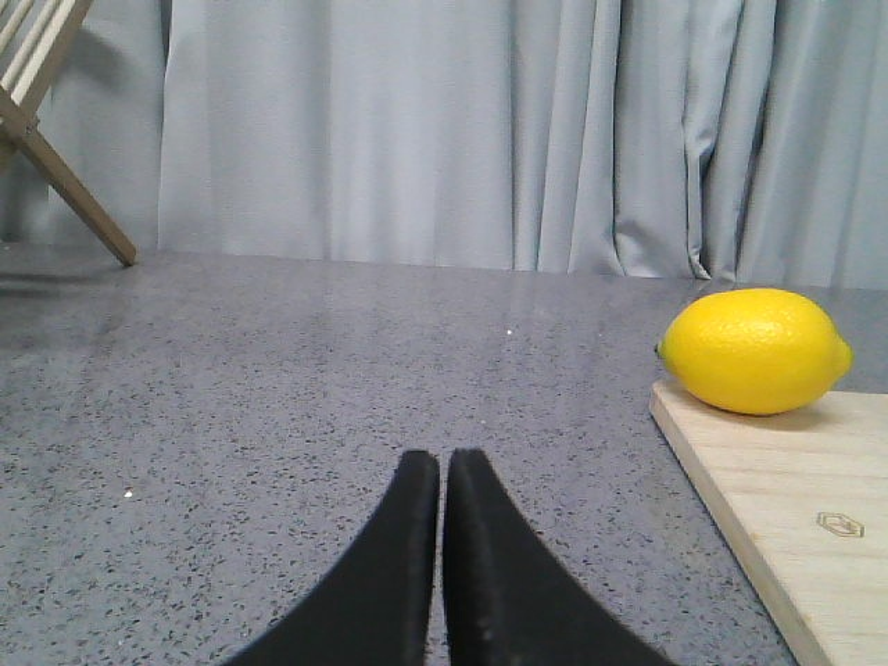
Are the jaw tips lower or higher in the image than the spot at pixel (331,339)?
lower
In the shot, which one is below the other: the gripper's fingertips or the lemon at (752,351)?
the gripper's fingertips
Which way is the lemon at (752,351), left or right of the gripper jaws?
right
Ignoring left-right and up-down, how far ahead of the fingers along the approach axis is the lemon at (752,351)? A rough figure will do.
0.21 m
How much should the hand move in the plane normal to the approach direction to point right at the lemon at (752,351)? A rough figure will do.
right: 0.16 m and down: 0.07 m
